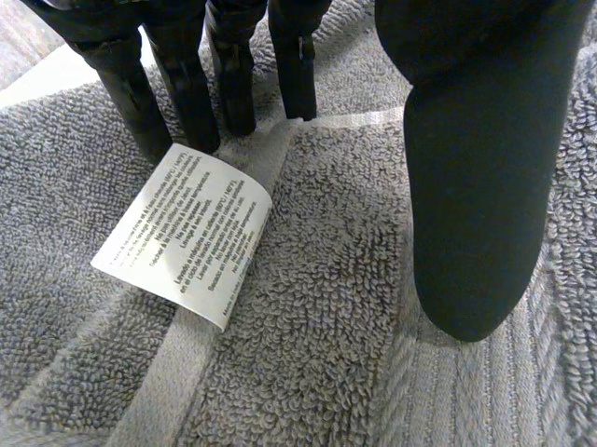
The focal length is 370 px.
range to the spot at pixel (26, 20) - 19 in
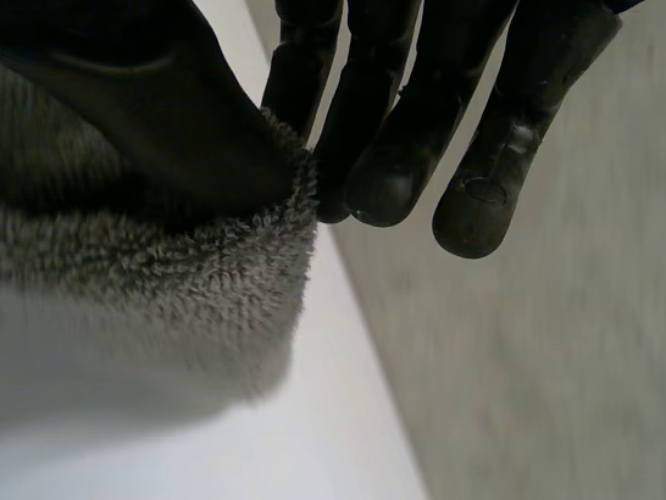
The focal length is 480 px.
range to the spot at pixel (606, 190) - 22 in
